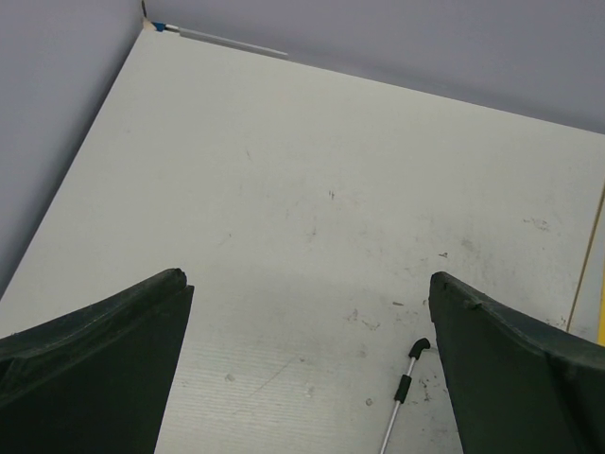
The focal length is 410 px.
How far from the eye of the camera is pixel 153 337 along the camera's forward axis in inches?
4.70

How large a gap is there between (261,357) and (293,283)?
86 mm

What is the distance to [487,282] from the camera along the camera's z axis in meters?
0.478

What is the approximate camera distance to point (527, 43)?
566mm

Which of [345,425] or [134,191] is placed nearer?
[345,425]

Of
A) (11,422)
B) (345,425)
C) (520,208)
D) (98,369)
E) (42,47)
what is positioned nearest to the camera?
(11,422)

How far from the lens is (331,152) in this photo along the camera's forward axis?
545 mm

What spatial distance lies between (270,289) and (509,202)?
0.349 meters

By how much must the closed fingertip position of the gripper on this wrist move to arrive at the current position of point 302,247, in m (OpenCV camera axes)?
(-0.002, 0.004, 0.319)

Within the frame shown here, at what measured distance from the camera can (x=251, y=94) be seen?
1.900 ft

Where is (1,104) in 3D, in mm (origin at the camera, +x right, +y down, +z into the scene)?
(-274, -111, 383)

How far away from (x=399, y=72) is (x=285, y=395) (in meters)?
0.509

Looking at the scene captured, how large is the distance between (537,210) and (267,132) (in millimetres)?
384

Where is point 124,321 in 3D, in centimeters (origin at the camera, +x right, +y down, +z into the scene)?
(-4.4, 2.3, 10.3)

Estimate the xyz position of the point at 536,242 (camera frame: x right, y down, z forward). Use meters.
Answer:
(0.306, 0.020, 0.518)

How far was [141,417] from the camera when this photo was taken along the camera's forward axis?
112 millimetres

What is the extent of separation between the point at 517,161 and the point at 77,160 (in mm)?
589

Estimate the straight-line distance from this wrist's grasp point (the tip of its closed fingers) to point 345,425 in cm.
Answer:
29.0

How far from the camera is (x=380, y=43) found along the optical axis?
0.609m

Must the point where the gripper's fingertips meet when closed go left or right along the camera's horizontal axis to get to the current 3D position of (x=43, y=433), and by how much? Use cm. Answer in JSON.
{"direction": "left", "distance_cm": 4.9}

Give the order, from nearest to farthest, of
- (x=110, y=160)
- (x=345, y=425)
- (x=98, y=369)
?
1. (x=98, y=369)
2. (x=345, y=425)
3. (x=110, y=160)

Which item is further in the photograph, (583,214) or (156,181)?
(583,214)

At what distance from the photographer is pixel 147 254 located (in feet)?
1.447

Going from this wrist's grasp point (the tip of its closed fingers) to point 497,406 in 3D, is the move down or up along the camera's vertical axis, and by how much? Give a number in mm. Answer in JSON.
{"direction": "down", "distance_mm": 21}

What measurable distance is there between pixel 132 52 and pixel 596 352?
650 millimetres

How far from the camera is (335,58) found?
2.114 feet

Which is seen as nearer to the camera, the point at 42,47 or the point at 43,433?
the point at 43,433
